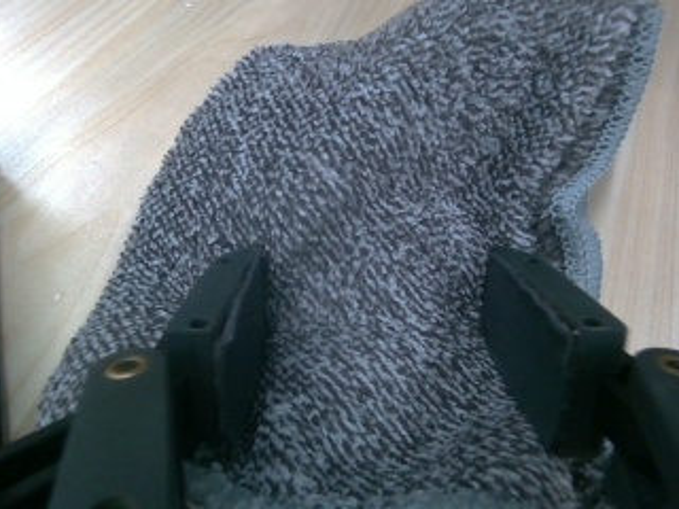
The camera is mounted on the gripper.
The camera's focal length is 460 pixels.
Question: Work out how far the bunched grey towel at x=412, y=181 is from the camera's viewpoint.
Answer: approximately 106 millimeters

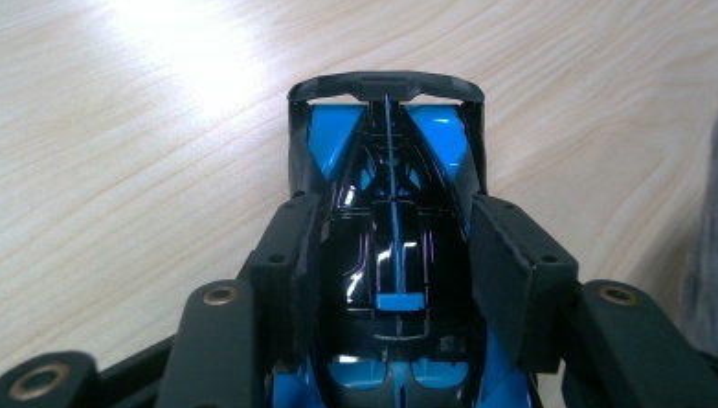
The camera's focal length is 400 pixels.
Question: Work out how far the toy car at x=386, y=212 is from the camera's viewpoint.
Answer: approximately 92 millimeters

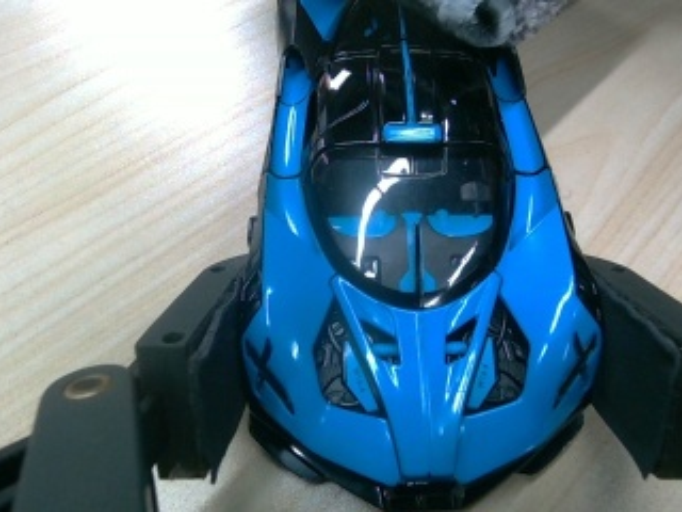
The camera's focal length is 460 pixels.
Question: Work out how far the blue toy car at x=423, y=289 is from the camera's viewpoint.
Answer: approximately 75 millimeters

